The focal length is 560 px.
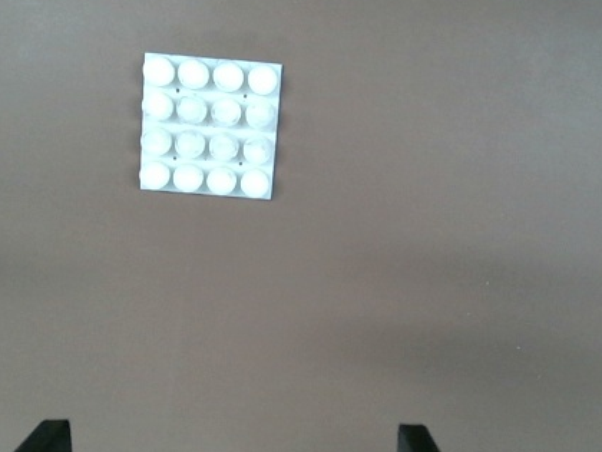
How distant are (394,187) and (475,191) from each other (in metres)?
0.078

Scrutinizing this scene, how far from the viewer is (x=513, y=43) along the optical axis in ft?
1.708

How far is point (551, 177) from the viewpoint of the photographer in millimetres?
547

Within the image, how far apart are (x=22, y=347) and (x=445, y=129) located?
18.95 inches

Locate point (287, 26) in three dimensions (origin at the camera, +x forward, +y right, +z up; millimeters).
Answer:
(511, -13, 183)

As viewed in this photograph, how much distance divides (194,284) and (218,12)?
0.262 meters

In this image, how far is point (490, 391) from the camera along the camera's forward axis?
590 millimetres

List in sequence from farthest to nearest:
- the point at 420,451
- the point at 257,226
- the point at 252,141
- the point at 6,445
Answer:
the point at 6,445, the point at 257,226, the point at 252,141, the point at 420,451

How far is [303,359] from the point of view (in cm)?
57.6

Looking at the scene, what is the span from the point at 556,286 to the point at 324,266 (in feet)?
0.774

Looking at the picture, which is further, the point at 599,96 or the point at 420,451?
the point at 599,96

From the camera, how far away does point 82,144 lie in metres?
0.525

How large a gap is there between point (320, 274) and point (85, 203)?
24.3 centimetres

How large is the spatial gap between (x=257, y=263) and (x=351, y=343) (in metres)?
0.129

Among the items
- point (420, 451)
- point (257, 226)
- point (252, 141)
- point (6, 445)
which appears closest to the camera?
point (420, 451)

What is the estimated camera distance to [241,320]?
566 millimetres

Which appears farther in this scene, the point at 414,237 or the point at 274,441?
the point at 274,441

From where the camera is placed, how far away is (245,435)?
1.941 ft

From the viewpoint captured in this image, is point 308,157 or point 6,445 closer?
point 308,157

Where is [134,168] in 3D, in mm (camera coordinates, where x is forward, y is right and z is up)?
(532, -162, 55)

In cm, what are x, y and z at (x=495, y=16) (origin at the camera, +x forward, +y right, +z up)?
(51.5, 17.7, 19.1)

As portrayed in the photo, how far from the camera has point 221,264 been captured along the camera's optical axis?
1.816 ft

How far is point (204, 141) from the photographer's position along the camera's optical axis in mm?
519
